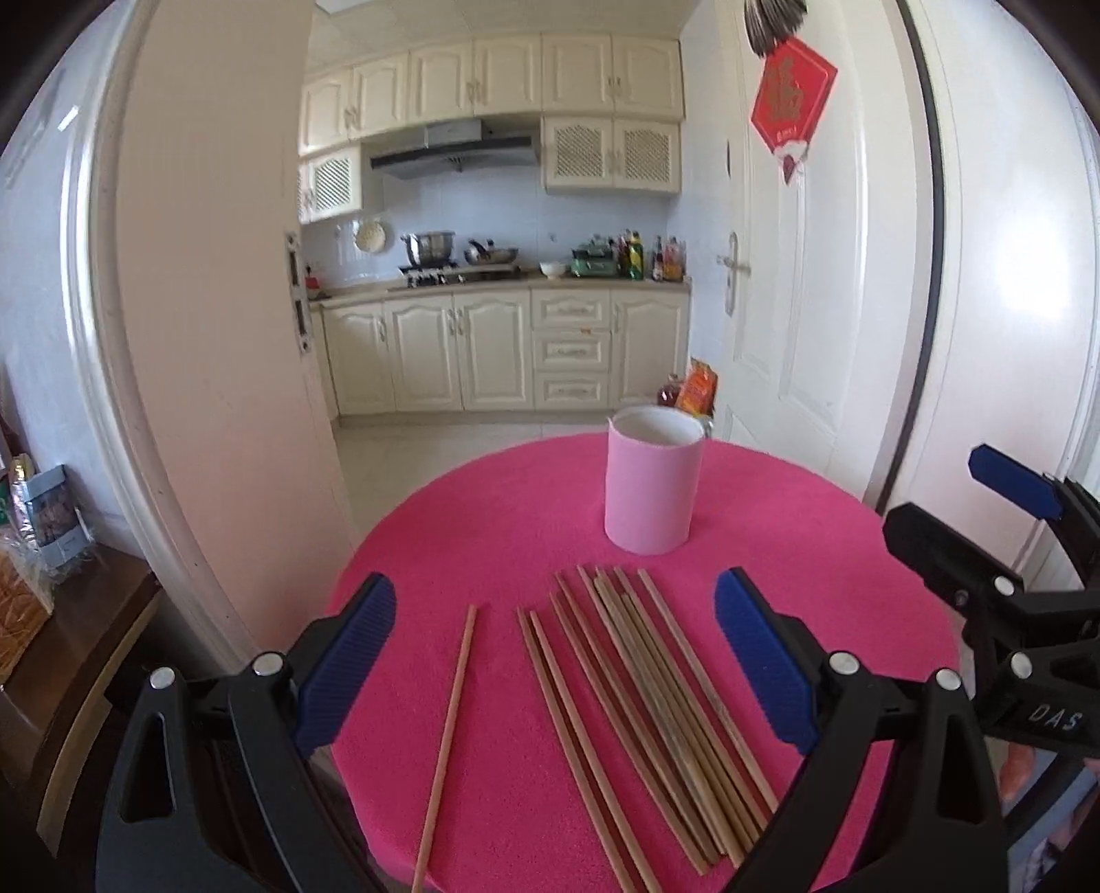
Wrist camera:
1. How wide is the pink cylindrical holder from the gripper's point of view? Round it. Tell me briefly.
8 cm, roughly.
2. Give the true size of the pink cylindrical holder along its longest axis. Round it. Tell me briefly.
Around 13 cm long.
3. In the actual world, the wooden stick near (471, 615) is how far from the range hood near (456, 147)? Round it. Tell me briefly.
232 cm
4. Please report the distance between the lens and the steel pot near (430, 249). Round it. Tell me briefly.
Close to 212 cm.
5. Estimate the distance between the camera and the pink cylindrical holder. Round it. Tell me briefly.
About 34 cm from the camera.
